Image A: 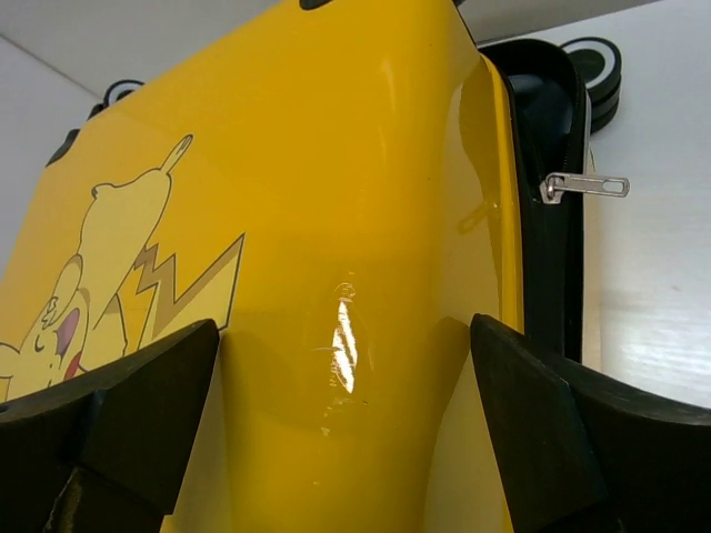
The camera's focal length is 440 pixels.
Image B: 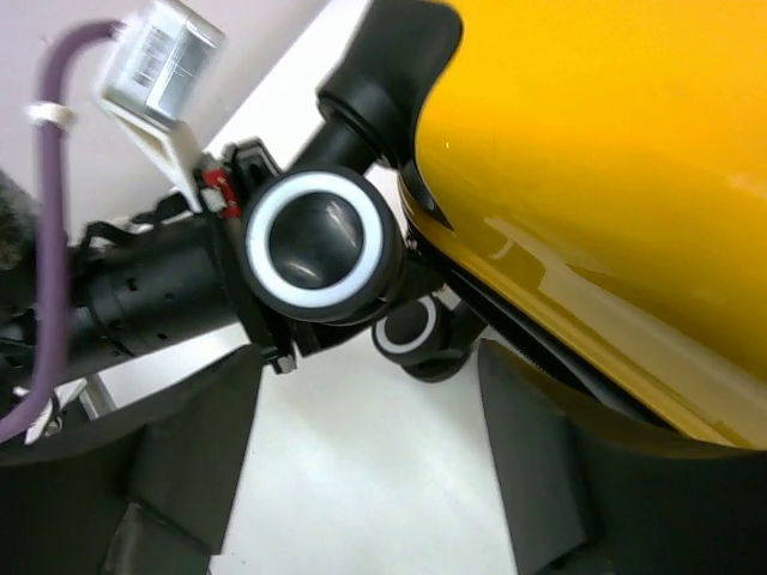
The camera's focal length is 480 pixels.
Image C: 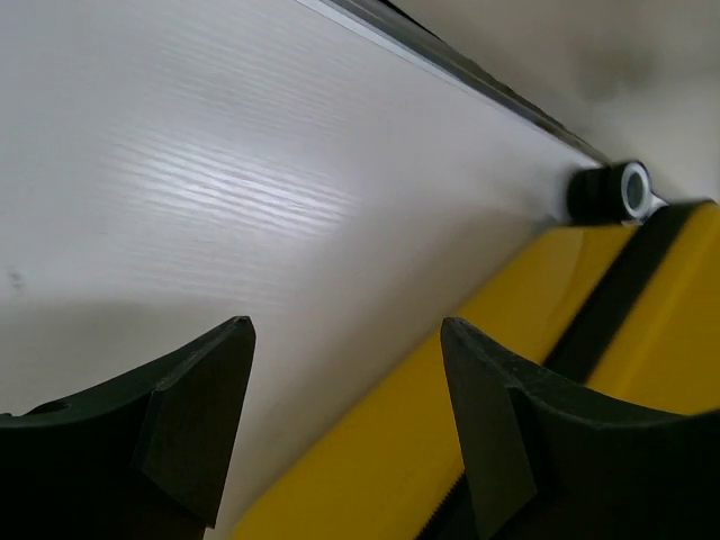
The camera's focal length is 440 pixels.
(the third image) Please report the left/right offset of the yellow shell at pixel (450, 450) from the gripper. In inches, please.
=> 1.8 inches right
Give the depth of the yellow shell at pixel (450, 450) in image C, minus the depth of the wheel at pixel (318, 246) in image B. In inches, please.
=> 1.4 inches
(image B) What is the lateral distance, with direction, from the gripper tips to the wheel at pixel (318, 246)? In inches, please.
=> 0.7 inches left
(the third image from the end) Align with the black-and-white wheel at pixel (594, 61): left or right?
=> right
